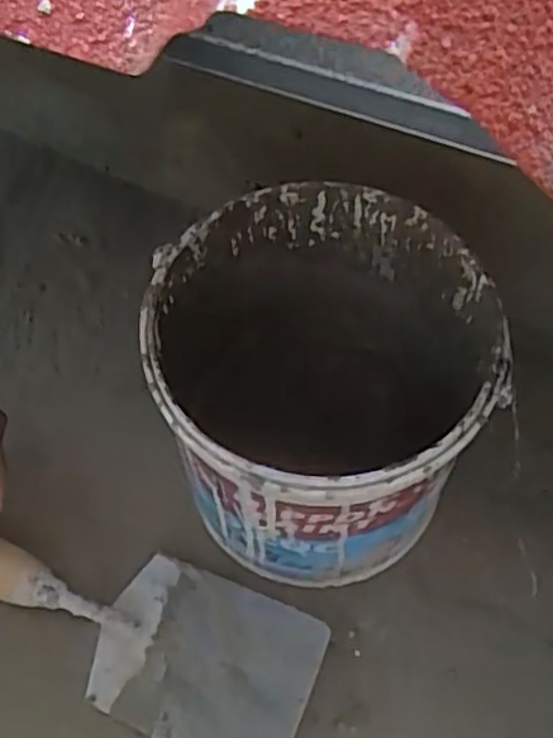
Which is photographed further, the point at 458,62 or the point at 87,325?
the point at 87,325

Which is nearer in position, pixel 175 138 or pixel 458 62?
pixel 458 62

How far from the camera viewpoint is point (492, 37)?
0.332 feet

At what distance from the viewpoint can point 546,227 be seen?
518 mm

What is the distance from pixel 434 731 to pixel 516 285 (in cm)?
30.9

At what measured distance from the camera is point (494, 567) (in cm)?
50.4

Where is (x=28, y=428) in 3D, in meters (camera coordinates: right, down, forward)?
(-0.184, 0.044, 0.560)

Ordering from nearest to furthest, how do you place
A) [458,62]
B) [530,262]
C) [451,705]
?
1. [458,62]
2. [451,705]
3. [530,262]

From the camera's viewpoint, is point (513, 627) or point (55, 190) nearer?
point (513, 627)

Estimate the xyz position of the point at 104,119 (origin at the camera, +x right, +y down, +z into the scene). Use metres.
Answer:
(-0.133, -0.192, 0.569)

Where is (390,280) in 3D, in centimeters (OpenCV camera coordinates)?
(7.0, -5.5, 46.7)

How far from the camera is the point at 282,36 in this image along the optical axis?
0.154m

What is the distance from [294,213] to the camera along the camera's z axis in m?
0.439

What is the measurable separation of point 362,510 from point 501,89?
0.295m

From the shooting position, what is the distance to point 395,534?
1.446ft

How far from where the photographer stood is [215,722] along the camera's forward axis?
0.437 m

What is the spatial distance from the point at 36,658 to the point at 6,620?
3.2 centimetres

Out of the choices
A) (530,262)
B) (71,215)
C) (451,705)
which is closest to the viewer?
(451,705)

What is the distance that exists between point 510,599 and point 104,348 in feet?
1.095

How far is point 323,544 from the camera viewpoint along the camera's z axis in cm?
42.4

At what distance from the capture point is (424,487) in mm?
387

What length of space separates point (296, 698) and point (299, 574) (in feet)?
0.247

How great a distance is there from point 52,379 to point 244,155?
225 millimetres
